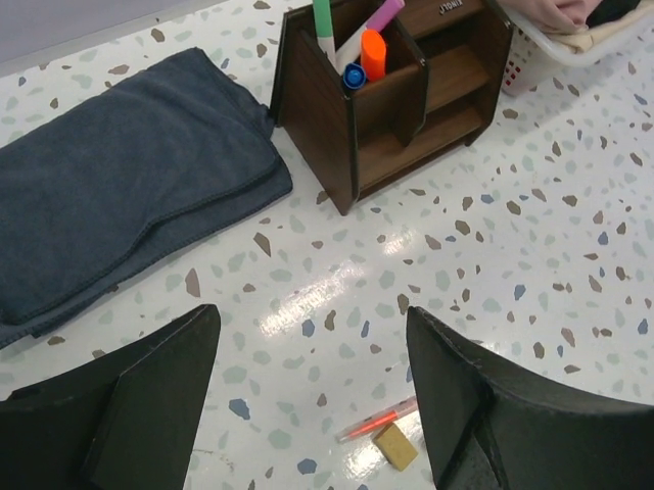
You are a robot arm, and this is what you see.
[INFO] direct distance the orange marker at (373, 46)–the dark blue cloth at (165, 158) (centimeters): 22
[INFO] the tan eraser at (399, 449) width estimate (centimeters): 2
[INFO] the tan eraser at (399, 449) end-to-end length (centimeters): 4
